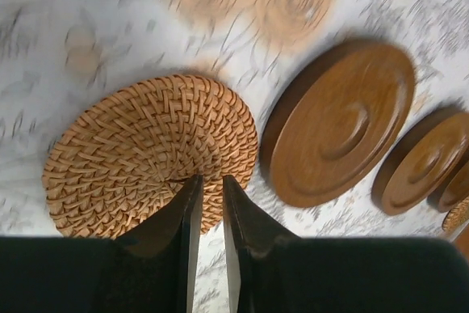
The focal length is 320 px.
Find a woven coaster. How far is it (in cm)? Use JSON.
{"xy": [161, 131], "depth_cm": 12.7}
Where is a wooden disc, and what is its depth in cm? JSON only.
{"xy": [337, 119], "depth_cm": 17.3}
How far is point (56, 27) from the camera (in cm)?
9.6
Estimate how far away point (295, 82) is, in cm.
15.3
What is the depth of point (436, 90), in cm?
22.6
